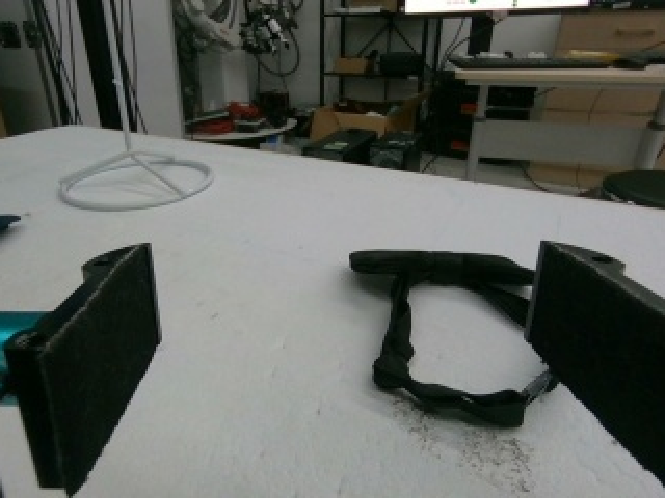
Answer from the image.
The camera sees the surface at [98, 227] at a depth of 322 millimetres.
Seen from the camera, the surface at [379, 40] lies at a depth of 3177 millimetres.
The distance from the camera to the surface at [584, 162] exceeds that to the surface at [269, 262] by 1492 millimetres.
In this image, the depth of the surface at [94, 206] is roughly 350 millimetres.
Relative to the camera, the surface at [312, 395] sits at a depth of 181 millimetres.
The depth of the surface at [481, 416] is 168 millimetres.
